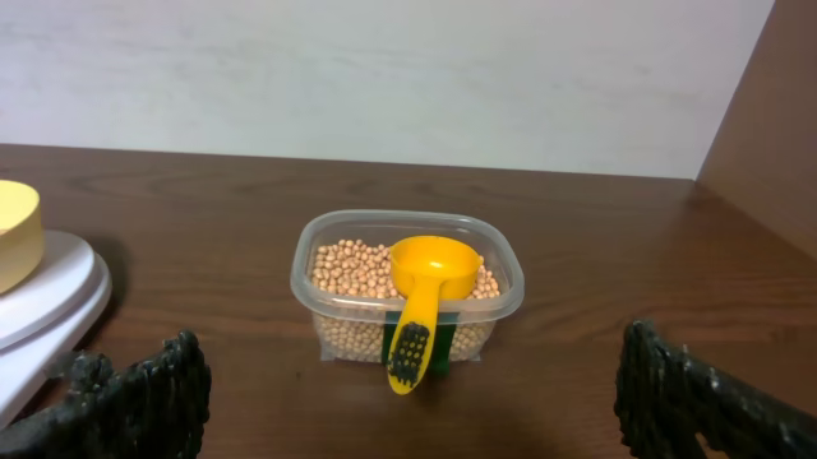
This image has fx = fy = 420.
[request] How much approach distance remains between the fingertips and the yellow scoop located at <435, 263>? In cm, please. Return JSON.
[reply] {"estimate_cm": 19.8}
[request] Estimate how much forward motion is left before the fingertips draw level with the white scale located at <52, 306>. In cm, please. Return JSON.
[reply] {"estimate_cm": 15.5}
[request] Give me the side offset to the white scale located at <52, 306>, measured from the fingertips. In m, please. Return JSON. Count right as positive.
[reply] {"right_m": -0.237}
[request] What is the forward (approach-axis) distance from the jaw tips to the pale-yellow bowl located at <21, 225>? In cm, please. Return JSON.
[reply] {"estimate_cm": 17.0}
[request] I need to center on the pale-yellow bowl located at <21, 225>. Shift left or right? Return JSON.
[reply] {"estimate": "left"}
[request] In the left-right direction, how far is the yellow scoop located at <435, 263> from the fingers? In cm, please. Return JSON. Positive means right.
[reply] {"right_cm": 2.2}
